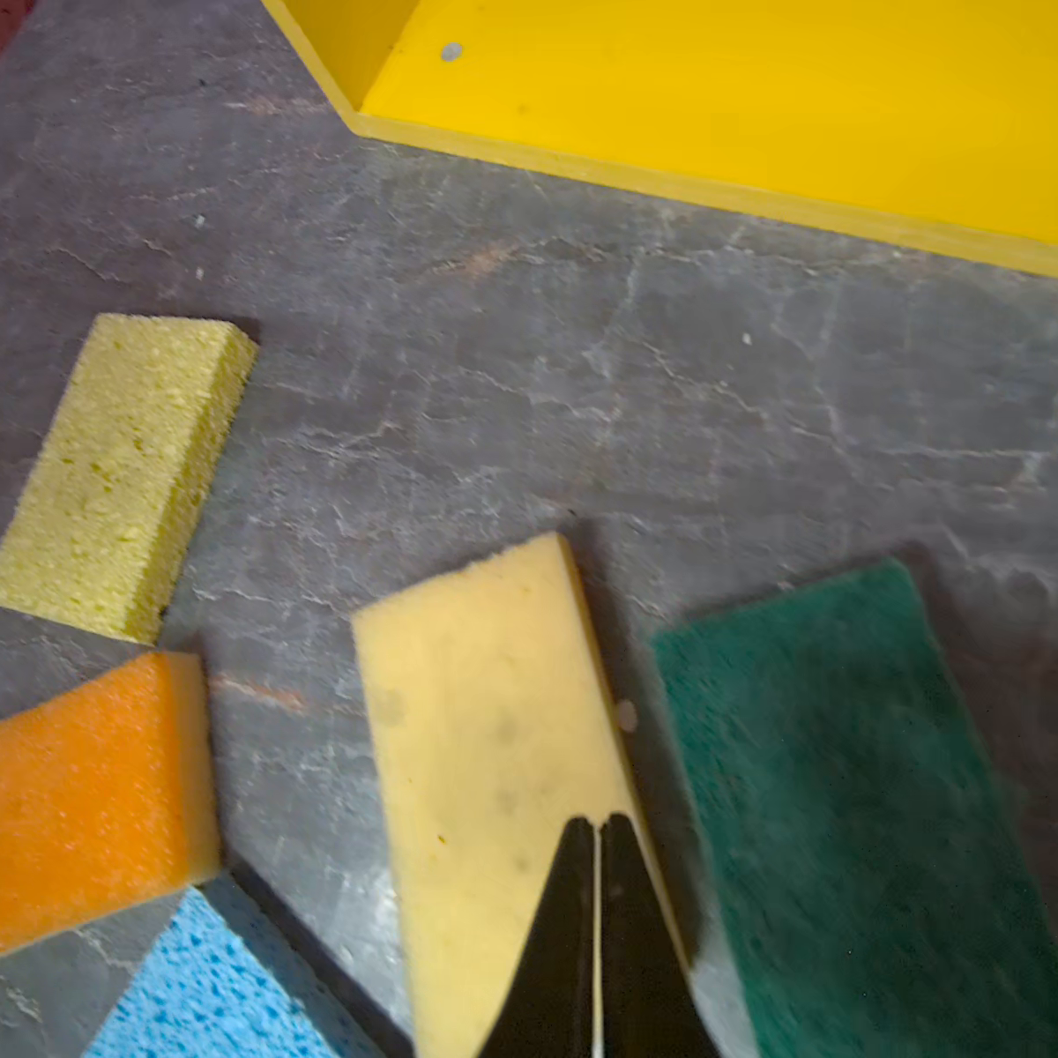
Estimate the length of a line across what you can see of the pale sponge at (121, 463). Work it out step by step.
Physical size ≈ 11.8 cm
Edge pixels: (66, 622), (172, 318)
Size in pixels = √((172 − 66)² + (622 − 318)²) = 322 px
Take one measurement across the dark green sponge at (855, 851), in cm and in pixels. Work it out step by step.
Physical size ≈ 6.9 cm
Edge pixels: (719, 894), (1004, 805)
Size in pixels = √((1004 − 719)² + (894 − 805)²) = 299 px
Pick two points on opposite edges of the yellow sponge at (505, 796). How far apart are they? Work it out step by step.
Physical size ≈ 7.0 cm
Edge pixels: (385, 814), (630, 778)
Size in pixels = √((630 − 385)² + (814 − 778)²) = 248 px
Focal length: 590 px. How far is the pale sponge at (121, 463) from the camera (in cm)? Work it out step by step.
Distance = focal length × physical size / size in pixels = 590 × 11.8 / 322 = 21.6 cm
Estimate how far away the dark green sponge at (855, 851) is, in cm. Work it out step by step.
Distance = focal length × physical size / size in pixels = 590 × 6.9 / 299 = 13.6 cm
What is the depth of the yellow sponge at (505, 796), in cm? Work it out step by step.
Distance = focal length × physical size / size in pixels = 590 × 7.0 / 248 = 16.7 cm
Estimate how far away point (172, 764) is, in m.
0.191
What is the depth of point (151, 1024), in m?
0.173
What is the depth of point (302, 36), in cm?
22.9
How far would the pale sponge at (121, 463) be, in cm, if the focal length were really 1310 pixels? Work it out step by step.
Distance = focal length × physical size / size in pixels = 1310 × 11.8 / 322 = 48.0 cm
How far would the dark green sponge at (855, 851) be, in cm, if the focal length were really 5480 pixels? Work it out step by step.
Distance = focal length × physical size / size in pixels = 5480 × 6.9 / 299 = 126.5 cm
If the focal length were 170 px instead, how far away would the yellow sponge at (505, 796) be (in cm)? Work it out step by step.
Distance = focal length × physical size / size in pixels = 170 × 7.0 / 248 = 4.8 cm
